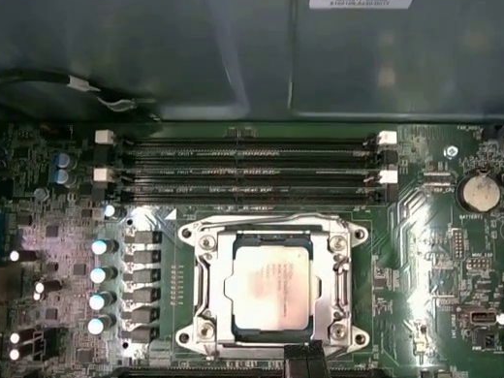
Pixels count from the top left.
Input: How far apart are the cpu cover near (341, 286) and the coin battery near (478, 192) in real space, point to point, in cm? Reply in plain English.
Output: The coin battery near (478, 192) lies at a distance from the cpu cover near (341, 286) of about 9.0 cm.
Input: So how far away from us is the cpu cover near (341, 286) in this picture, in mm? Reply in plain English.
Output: The cpu cover near (341, 286) sits 202 mm from the camera.
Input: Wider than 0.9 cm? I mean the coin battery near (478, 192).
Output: Yes.
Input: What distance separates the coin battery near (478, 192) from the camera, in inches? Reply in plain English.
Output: From the viewpoint of this photo, the coin battery near (478, 192) is 8.1 in away.
